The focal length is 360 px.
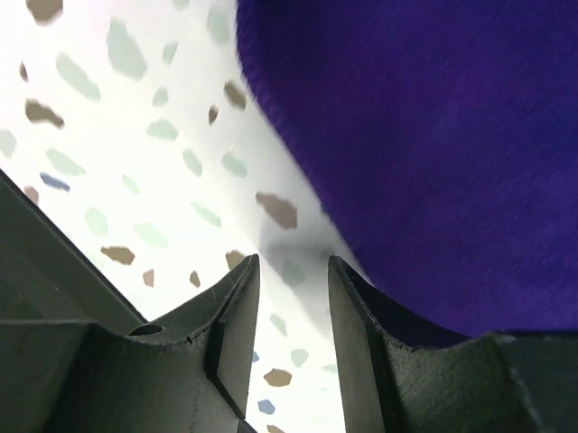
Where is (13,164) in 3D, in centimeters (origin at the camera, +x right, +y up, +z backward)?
(-13.9, 2.8, -17.3)

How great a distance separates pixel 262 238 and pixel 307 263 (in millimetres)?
23

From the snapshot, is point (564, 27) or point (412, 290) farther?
point (412, 290)

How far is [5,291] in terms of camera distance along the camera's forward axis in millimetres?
221

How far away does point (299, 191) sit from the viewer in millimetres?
141

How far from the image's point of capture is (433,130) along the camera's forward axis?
0.374 ft

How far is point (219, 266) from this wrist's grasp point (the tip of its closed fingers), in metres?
0.042

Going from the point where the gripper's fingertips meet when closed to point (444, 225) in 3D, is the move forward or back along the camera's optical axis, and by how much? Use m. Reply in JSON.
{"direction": "back", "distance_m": 0.021}

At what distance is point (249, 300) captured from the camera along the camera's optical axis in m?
0.117

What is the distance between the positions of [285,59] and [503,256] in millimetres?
104

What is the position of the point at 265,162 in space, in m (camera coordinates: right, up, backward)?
(-0.012, 0.023, -0.138)

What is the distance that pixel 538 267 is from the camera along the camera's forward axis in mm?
126

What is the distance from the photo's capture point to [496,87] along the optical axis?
0.103 metres

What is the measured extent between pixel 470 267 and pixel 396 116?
64 millimetres

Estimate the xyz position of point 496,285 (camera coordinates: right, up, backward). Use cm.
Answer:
(7.6, -2.4, -13.5)

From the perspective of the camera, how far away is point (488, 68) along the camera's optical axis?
0.333 ft

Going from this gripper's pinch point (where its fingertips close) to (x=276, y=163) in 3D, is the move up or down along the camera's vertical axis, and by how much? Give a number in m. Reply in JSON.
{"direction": "up", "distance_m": 0.040}

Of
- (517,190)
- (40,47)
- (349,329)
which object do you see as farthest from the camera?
(40,47)

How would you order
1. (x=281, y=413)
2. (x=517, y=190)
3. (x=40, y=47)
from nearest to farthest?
(x=517, y=190), (x=40, y=47), (x=281, y=413)

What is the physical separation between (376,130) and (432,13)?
3.6 cm

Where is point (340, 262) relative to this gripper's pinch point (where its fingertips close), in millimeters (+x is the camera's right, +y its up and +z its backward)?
(18, 3, 18)

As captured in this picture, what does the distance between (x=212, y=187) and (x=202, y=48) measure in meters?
0.053

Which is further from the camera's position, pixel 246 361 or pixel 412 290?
pixel 412 290

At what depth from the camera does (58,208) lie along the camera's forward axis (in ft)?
0.592

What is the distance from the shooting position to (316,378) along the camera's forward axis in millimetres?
194

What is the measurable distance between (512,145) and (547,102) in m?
0.015

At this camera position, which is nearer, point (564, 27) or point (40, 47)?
point (564, 27)
